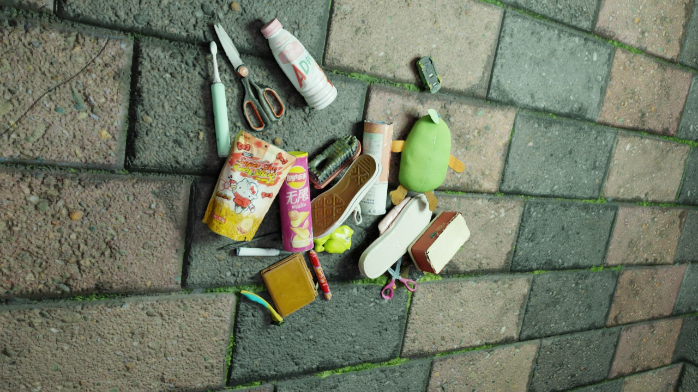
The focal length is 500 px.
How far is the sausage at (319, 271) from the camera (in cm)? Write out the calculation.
Opposite edges: (311, 249), (328, 299)
True size parallel to the image plane ≈ 12.8 cm
Apparent size = √((328 - 311)² + (299 - 249)²) = 53 px
Distance from the camera = focal length × true size / apparent size = 500 × 12.8 / 53 = 120.8 cm
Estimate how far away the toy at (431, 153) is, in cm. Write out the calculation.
Opposite edges: (431, 108), (431, 211)
True size parallel to the image plane ≈ 25.5 cm
Apparent size = 211 - 108 = 103 px
Distance from the camera = focal length × true size / apparent size = 500 × 25.5 / 103 = 123.8 cm
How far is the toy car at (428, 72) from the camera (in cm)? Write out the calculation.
Opposite edges: (421, 57), (436, 92)
True size parallel to the image plane ≈ 9.2 cm
Apparent size = √((436 - 421)² + (92 - 57)²) = 38 px
Distance from the camera = focal length × true size / apparent size = 500 × 9.2 / 38 = 121.1 cm
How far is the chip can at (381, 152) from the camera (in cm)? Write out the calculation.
Opposite edges: (379, 120), (370, 214)
True size parallel to the image plane ≈ 22.2 cm
Apparent size = √((379 - 370)² + (214 - 120)²) = 94 px
Distance from the camera = focal length × true size / apparent size = 500 × 22.2 / 94 = 118.1 cm
